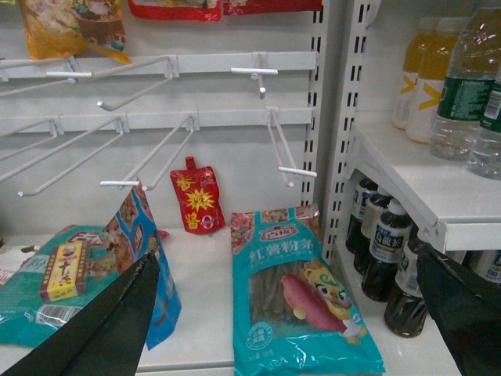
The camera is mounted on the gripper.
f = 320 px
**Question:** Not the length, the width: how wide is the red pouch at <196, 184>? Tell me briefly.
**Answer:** For the red pouch at <196, 184>, the width is 9.2 centimetres.

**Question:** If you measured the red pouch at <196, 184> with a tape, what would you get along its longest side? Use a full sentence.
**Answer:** Measured end to end, the red pouch at <196, 184> is approximately 17.8 centimetres.

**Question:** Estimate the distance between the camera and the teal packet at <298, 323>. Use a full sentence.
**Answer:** The distance between the lens and the teal packet at <298, 323> is 46.1 centimetres.

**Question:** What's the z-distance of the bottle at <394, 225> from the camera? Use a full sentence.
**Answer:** Looking through the camera, the bottle at <394, 225> is about 53.8 centimetres away.

